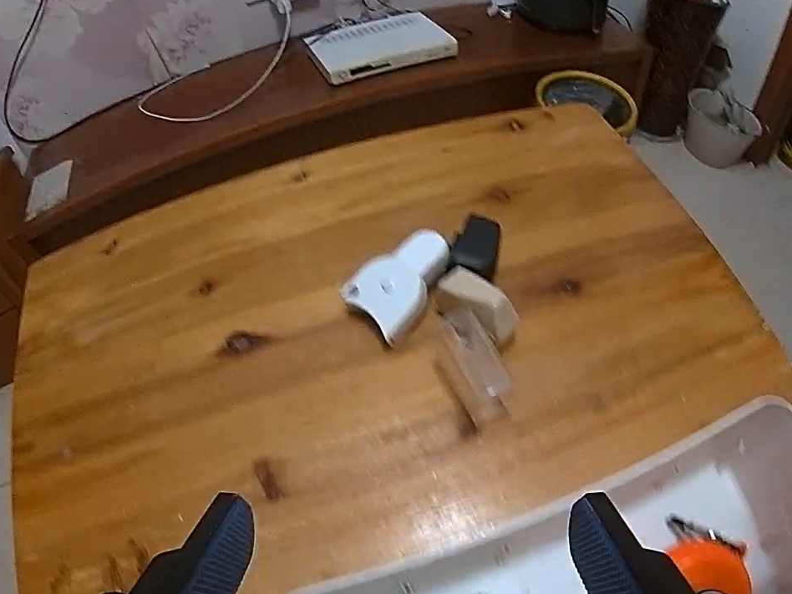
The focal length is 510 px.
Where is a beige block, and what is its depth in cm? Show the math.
Position in the image: (458, 288)
Edges: (440, 281), (514, 328)
Size in pixels = sqrt((514 - 440)**2 + (328 - 281)**2) = 88 px
Physical size ~ 5.9 cm
Depth = focal length * physical size / size in pixels = 510 * 5.9 / 88 = 34.2 cm
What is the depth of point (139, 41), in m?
0.97
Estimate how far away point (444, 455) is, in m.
0.32
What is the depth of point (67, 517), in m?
0.30
